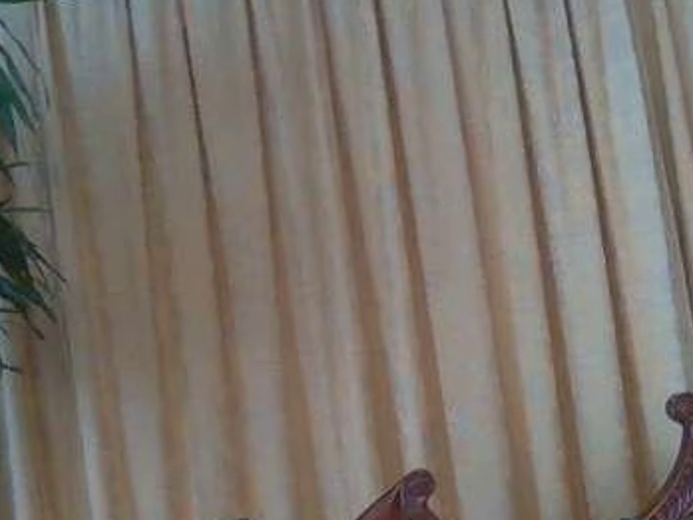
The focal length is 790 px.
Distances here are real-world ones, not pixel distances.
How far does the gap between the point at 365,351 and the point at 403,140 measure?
1.879 feet

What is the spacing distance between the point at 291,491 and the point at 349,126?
0.983m

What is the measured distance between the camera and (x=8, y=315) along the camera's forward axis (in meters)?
2.130

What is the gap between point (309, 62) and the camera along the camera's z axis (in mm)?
2189

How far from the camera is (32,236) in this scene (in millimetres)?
2148

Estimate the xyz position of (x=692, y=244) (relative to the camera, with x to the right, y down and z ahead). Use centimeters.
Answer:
(92.1, -4.3, 205.2)

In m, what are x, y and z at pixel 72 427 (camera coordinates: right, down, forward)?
(-0.722, 0.444, 2.080)

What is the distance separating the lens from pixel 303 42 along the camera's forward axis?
2198 millimetres

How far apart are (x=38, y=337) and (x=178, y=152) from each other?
0.616 meters

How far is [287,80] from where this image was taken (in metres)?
2.186

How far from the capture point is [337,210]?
6.971ft

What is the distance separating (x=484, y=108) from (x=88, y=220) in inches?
43.25

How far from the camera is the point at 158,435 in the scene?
2.078m

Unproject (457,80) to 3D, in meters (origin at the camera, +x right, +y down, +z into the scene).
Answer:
(0.299, -0.475, 2.155)

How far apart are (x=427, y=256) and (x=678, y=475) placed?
2.861 ft

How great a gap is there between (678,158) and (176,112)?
1.349m

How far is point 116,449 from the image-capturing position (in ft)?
6.788

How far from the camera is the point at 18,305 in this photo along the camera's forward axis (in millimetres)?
1763
